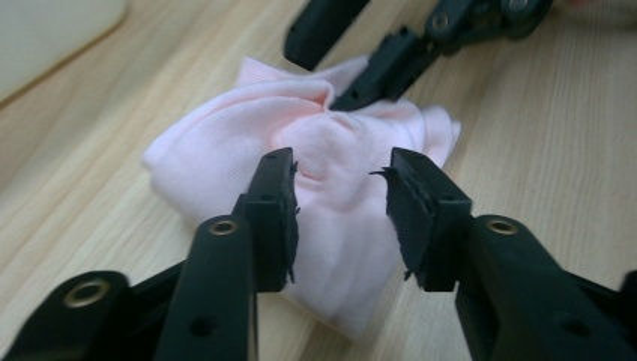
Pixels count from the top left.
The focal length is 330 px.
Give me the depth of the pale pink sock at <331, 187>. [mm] Around 105 mm.
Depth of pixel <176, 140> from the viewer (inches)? Around 3.9 in.
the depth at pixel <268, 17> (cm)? Around 18.4 cm.
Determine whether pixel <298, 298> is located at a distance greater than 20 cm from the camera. No.
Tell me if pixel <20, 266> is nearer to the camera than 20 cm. Yes.
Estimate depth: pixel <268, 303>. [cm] Around 11.0 cm.
